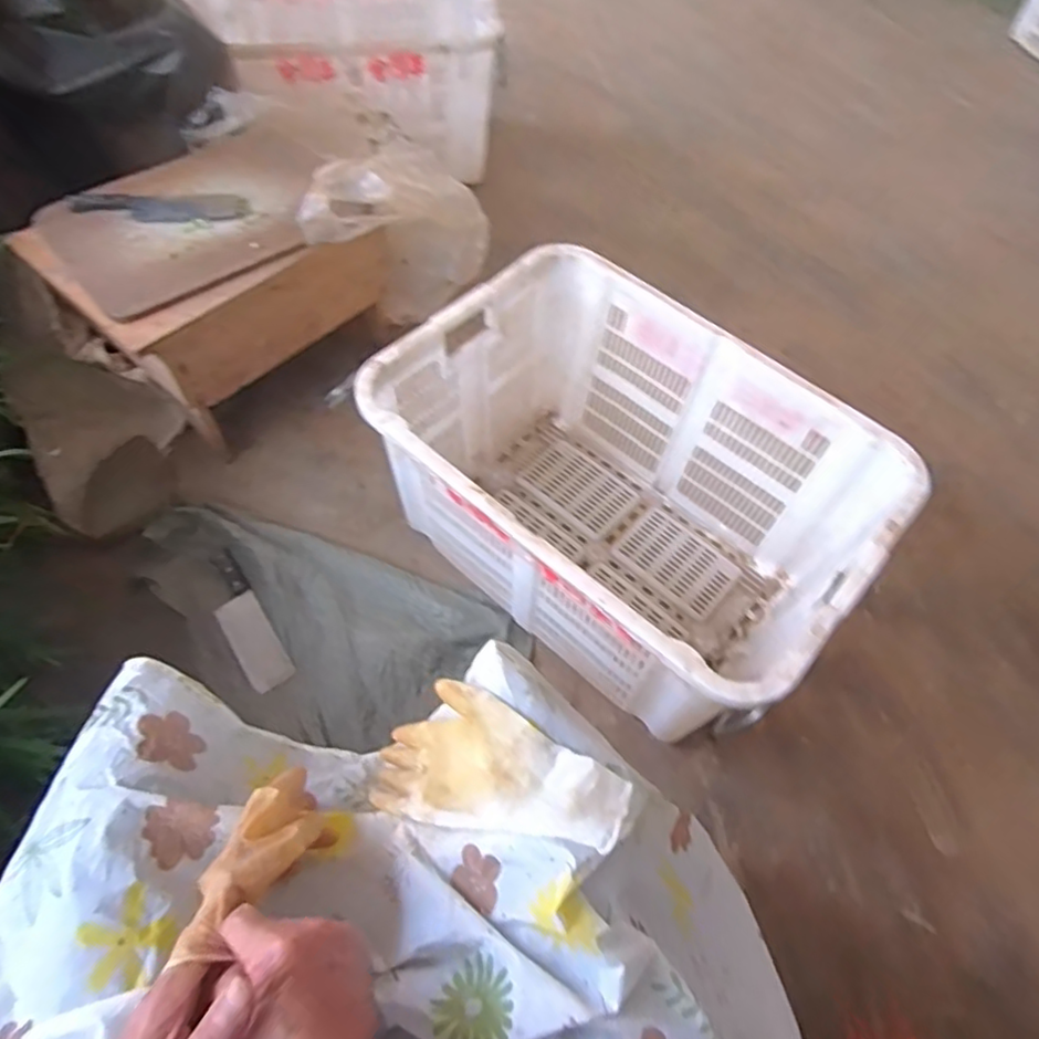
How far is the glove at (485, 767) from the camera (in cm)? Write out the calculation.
Edge pixels: (392, 732), (630, 808)
Real size ≈ 22.2 cm
Size in the image = √((630 - 392)² + (808 - 732)²) = 250 px
Focal length ≈ 690 px
Depth = focal length · real size / size in the image = 690 · 22.2 / 250 = 61.3 cm
